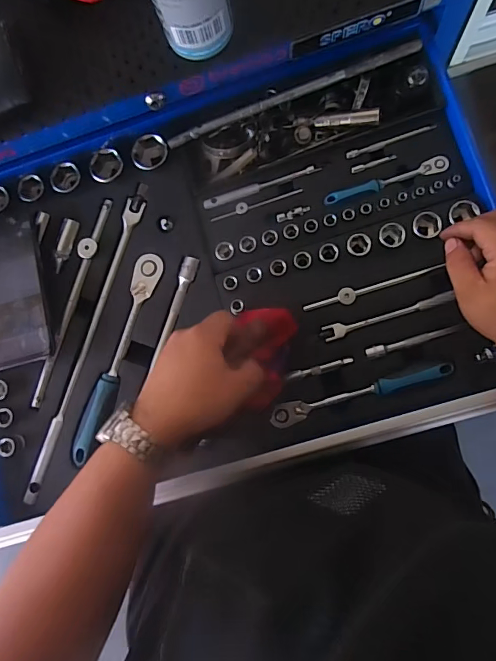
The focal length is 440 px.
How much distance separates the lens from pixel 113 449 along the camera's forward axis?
0.34 meters

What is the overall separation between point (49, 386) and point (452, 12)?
58.1 cm

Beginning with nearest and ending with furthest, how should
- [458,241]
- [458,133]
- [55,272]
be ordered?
[458,241] < [458,133] < [55,272]

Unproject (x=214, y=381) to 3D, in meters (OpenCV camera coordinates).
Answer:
(-0.028, 0.043, 0.363)

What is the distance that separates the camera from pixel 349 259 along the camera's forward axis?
44.9cm

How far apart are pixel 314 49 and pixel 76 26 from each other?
0.770ft

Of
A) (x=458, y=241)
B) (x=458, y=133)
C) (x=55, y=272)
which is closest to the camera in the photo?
(x=458, y=241)

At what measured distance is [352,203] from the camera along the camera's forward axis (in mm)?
457

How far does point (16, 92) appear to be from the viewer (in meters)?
0.41

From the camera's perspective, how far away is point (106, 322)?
0.48 meters

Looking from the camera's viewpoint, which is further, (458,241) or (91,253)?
(91,253)

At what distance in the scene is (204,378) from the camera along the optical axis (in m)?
0.36

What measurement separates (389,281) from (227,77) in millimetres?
262

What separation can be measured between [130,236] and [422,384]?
13.83 inches

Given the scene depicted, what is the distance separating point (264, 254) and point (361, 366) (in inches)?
6.08

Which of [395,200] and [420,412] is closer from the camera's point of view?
[420,412]

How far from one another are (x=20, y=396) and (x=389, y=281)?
1.367ft

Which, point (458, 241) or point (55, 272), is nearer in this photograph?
point (458, 241)

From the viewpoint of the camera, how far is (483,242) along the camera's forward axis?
37.1cm

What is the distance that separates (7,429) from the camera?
47.2cm

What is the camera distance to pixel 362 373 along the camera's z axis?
0.45m

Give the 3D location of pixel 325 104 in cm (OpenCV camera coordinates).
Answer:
(8.6, -24.8, 47.8)

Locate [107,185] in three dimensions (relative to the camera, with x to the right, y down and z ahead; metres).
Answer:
(-0.161, -0.165, 0.497)
